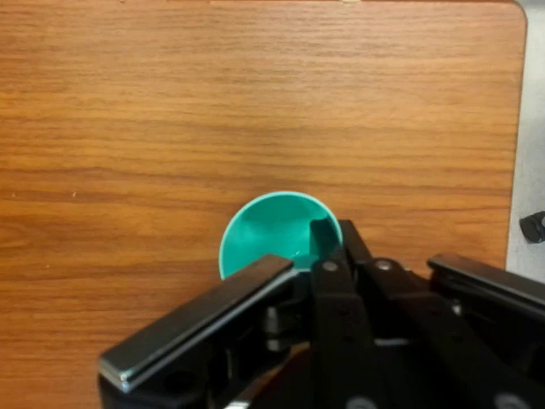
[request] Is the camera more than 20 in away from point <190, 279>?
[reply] no
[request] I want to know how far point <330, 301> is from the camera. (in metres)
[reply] 0.109
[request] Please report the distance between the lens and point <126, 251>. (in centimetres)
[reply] 23.1
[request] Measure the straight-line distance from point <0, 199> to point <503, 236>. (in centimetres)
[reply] 28.0
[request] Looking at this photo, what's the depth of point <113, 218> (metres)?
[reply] 0.229
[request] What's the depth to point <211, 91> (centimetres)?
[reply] 22.2
